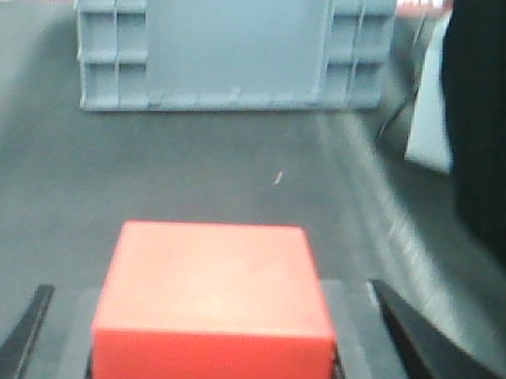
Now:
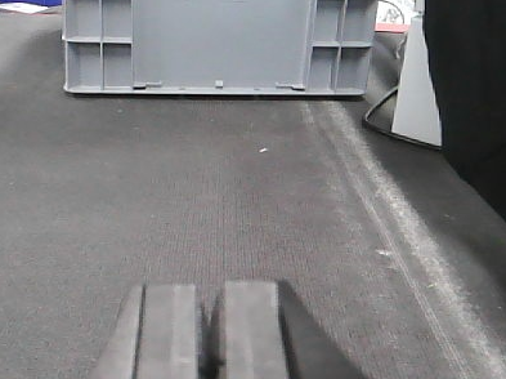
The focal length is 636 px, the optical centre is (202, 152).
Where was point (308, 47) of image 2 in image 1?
[323, 62]
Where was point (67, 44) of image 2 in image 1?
[83, 64]
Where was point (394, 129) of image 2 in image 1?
[408, 154]
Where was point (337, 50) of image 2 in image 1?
[352, 67]
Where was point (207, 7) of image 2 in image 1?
[223, 23]
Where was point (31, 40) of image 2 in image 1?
[46, 37]
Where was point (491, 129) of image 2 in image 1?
[503, 216]
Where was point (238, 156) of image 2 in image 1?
[254, 187]
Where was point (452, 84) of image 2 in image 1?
[467, 160]
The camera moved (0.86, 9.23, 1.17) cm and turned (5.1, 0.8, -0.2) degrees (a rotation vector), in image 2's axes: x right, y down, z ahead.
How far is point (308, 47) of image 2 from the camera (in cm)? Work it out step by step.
Same point in image 1: (323, 62)
Lens distortion: small
With the camera's turn undone = (323, 62) rotated by (-5.1, -0.8, 0.2) degrees = (313, 120)
Parallax in y = 120 − 47 = 73 px
Pixels from centre = 120 − 152 = -32 px
Depth = (focal length × move down − pixels from centre × move ahead) / parallax = (636 × 9.23 − (-32) × 1.17) / 73 = (5870.28 − (-37.44)) / 73 = 5907.72 / 73 = 80.9 cm
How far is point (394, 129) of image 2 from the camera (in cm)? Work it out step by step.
Same point in image 1: (408, 154)
Lens distortion: small
With the camera's turn undone = (408, 154) rotated by (-5.1, -0.8, 0.2) degrees = (399, 211)
Parallax in y = 211 − 129 = 82 px
Pixels from centre = 211 − 152 = 59 px
Depth = (focal length × move down − pixels from centre × move ahead) / parallax = (636 × 9.23 − 59 × 1.17) / 82 = (5870.28 − 69.03) / 82 = 5801.25 / 82 = 70.7 cm
